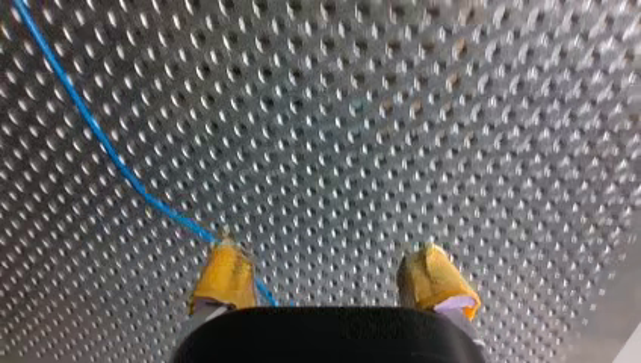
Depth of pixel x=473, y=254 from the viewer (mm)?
380 mm
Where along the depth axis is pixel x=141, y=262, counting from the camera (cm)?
41.2 cm
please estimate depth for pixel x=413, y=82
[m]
0.293 m
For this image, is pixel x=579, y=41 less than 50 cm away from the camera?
yes
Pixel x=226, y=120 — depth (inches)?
12.6 in
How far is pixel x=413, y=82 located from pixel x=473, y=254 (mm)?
165 mm
